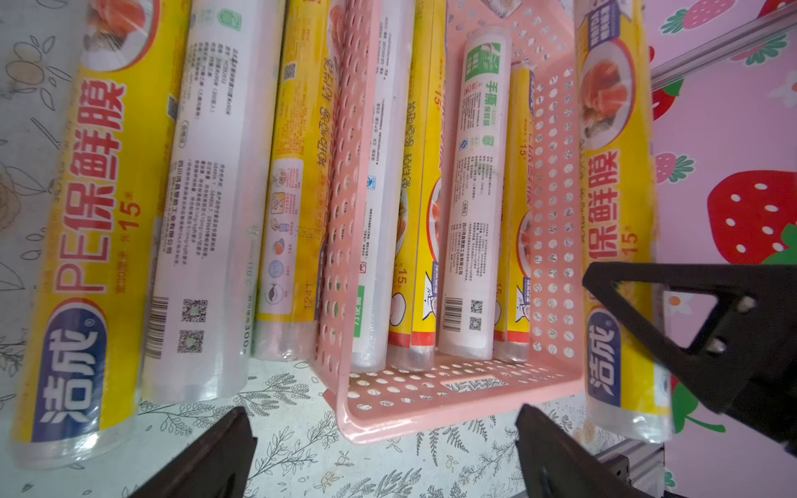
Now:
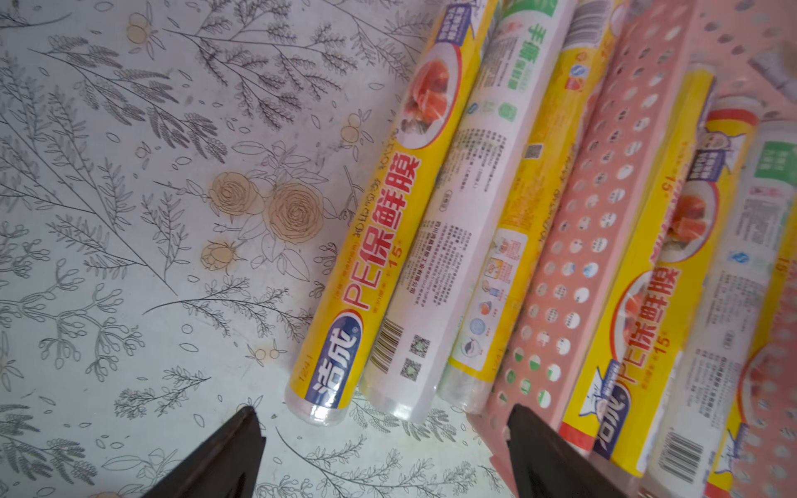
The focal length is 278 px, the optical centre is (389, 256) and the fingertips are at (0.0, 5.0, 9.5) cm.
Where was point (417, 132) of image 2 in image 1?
[107, 49]
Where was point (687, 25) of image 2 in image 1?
out of view
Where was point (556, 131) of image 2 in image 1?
[304, 46]
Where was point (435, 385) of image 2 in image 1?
[242, 348]
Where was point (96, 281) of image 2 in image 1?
out of view
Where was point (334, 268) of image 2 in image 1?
[42, 256]
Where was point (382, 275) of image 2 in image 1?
[112, 243]
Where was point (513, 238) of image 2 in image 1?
[290, 166]
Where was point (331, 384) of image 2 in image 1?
[74, 404]
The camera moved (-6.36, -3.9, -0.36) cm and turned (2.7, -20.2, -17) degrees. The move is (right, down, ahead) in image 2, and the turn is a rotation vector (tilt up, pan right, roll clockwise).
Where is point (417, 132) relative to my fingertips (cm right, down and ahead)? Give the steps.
In image 1: (107, 49)
Lens distortion: small
Corrected for the turn = (107, 49) rotated by (-2.7, 20.2, 17) degrees = (312, 62)
Shift in x = 312 - 417 = -105 px
Pixels from centre = 312 - 389 = -77 px
Depth = (focal length * move right - pixels from centre * move ahead) / shift = (278 * (-6.36) - (-77) * (-0.36)) / (-105) = (-1768.08 - 27.72) / (-105) = -1795.8 / (-105) = 17.1 cm
Right of the camera ~ 1.7 cm
Down from the camera ~ -7.1 cm
From the fingertips = (right, down, depth) - fingertips = (1.7, -7.1, 17.1) - (0.0, 5.0, 9.5) = (1.7, -12.1, 7.6) cm
Between the fingers? no
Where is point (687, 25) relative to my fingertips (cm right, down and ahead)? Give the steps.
In image 1: out of view, so can't triangulate
Estimated depth ~ 15.7 cm
Right of the camera ~ 16.8 cm
Down from the camera ~ -12.2 cm
From the fingertips = (right, down, depth) - fingertips = (16.8, -12.2, 15.7) - (0.0, 5.0, 9.5) = (16.8, -17.2, 6.2) cm
Between the fingers? no
